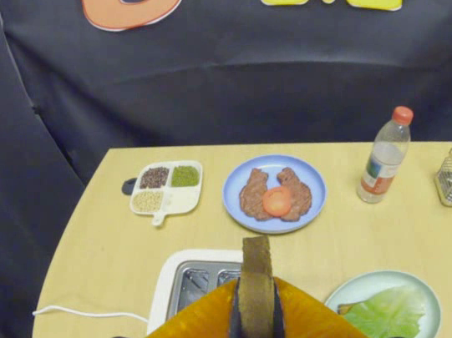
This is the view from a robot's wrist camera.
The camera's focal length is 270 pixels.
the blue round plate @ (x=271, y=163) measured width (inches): 8
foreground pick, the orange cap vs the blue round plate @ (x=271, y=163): orange cap
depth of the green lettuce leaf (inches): 12
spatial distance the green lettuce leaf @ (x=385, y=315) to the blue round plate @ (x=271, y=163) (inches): 16
